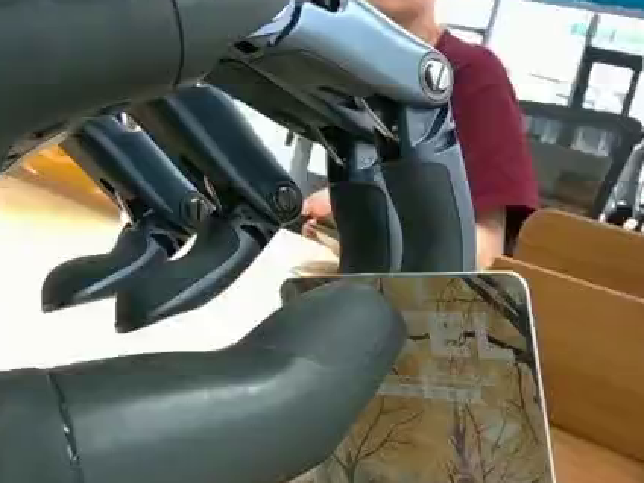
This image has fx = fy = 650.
The distance from the camera to the spot at pixel (x=568, y=321) comes out to 209 mm.
In camera coordinates, the spot at pixel (x=606, y=246) has a depth of 227 mm.
The spot at pixel (x=585, y=296) sits 206 mm from the camera.
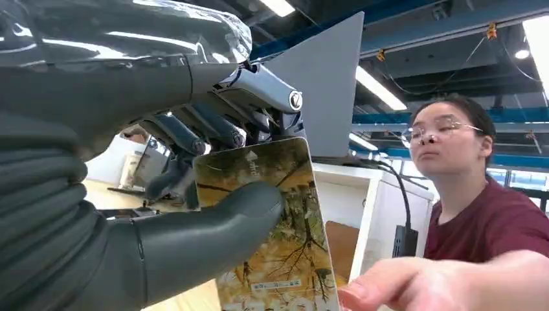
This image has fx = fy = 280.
The distance from the camera to the spot at pixel (x=365, y=264) comes out to 357 mm.
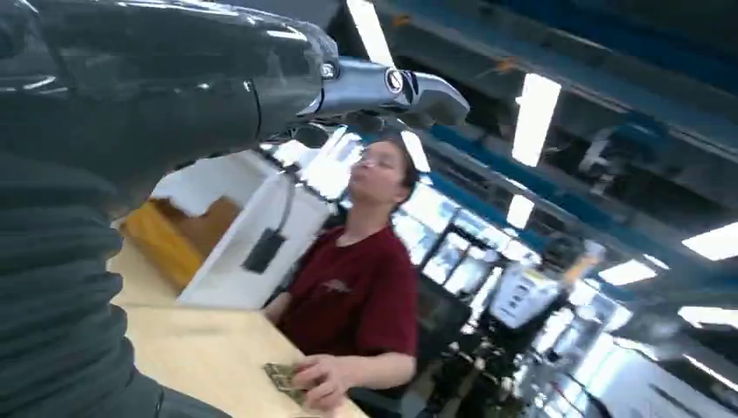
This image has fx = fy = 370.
The distance from the camera to the spot at pixel (x=175, y=267) comes out to 570 mm.
